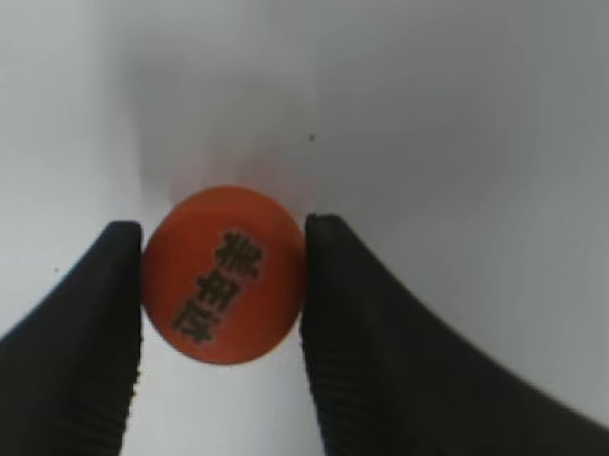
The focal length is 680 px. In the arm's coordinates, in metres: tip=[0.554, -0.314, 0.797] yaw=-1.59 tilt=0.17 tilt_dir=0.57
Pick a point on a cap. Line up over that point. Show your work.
Cap: at (225, 273)
Going straight down, the gripper lands at: (224, 272)
Error right in the picture ≈ 0.001 m
Error up in the picture ≈ 0.004 m
Picture right, in the arm's axes = (cos(yaw), sin(yaw)) = (cos(-1.59), sin(-1.59)) = (-0.019, -1.000)
Picture up, in the arm's axes = (-sin(yaw), cos(yaw)) = (1.000, -0.019)
Move = error right * picture right + error up * picture up = 0.001 * (-0.019, -1.000) + 0.004 * (1.000, -0.019) = (0.004, -0.001) m
New position = tip + move = (0.554, -0.314) + (0.004, -0.001) = (0.558, -0.315) m
Distance to move = sqrt(0.004^2 + (-0.001)^2) = 0.004 m
Lined up to begin with (within 0.02 m)? 0.004 < 0.02, so yes
